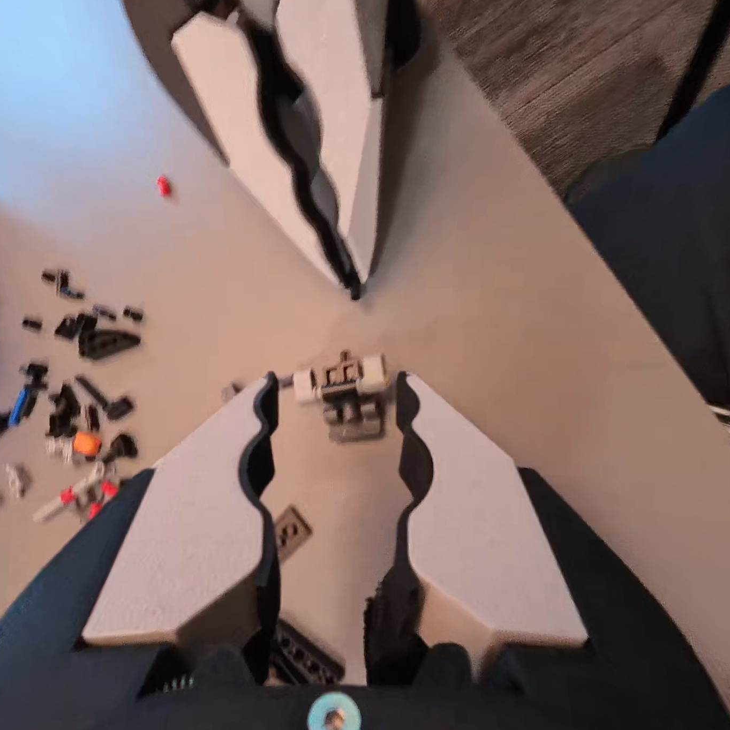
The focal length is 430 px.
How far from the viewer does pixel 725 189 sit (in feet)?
0.843

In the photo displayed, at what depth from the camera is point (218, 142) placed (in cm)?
17.4

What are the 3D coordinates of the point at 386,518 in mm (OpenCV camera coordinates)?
(8, 67, 178)

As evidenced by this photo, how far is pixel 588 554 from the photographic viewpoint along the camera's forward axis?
7.2 centimetres

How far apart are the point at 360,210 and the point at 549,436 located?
113 millimetres

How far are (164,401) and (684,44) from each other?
1.199 metres

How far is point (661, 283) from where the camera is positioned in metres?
0.258

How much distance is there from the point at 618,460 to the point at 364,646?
12.3cm

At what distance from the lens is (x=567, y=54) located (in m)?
1.038

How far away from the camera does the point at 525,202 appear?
196 mm

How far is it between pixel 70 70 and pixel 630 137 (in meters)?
0.983

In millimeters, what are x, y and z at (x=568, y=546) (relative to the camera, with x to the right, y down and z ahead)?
(35, 32, 74)

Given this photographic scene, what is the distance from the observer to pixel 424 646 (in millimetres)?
157

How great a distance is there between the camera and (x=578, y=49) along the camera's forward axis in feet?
3.390

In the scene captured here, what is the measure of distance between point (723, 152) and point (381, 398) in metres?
0.243

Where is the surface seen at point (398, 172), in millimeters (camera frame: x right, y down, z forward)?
(14, -87, 218)

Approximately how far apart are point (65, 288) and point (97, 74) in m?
0.150

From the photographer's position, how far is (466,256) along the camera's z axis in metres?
0.197
